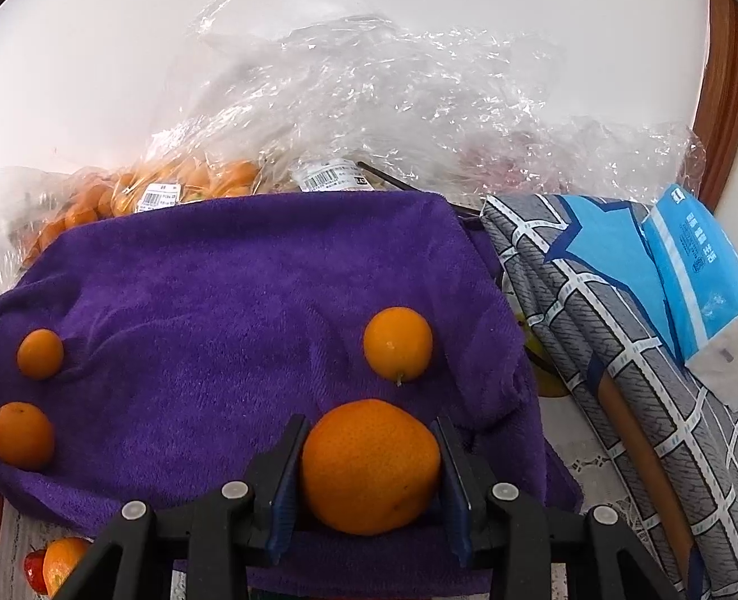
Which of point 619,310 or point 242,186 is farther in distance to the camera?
point 242,186

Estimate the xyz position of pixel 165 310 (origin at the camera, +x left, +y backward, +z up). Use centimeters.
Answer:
(12.7, -18.9, -0.4)

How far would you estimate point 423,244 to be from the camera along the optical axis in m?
0.213

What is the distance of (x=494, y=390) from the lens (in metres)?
0.120

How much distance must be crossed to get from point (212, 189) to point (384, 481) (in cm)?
25.8

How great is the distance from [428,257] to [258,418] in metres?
0.131

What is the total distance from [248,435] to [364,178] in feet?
0.640

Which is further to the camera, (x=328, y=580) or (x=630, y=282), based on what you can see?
(x=630, y=282)

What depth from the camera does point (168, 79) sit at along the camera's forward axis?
274 millimetres

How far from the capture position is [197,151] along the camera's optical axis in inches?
11.57

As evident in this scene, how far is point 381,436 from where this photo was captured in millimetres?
87

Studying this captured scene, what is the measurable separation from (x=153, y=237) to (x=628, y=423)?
0.318 metres

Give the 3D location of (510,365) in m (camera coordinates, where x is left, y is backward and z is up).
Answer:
(-0.052, -0.118, -0.023)

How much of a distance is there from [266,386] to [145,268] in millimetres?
154

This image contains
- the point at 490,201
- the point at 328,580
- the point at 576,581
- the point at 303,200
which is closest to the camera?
the point at 576,581

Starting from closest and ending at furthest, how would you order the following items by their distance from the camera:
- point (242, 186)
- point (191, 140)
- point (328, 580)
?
point (328, 580) < point (242, 186) < point (191, 140)

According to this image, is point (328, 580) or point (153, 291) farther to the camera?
point (153, 291)

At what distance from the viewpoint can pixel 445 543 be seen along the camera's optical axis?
8.2 cm

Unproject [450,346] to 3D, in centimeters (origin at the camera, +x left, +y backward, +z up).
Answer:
(-3.8, -15.7, -2.1)

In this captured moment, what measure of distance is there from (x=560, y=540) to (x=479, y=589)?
56 millimetres

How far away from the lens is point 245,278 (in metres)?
0.213

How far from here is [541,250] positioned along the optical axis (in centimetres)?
16.0

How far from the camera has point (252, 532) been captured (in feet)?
0.203
